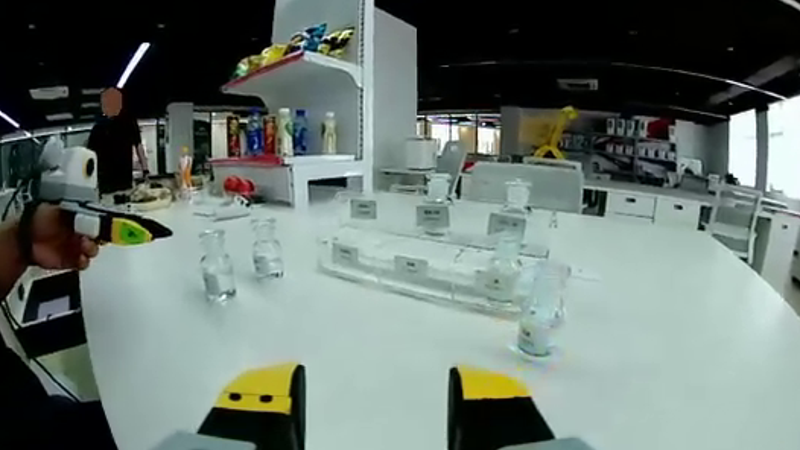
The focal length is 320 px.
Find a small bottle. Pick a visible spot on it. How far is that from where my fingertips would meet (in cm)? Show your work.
Where the fingertips would meet: at (407, 344), depth ≈ 12.8 cm
Small bottle: at (268, 254), depth ≈ 44.7 cm
Forward = object depth − fingertip depth = 44.7 − 12.8 = 31.9 cm
Right of the fingertips ≈ -17.6 cm
Down from the fingertips ≈ 0.4 cm
Distance = √(forward² + right² + down²) = √(31.9² + (-17.6)² + 0.4²) = 36.4 cm
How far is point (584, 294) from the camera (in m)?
0.386
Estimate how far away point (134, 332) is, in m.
0.273
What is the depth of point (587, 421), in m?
0.168
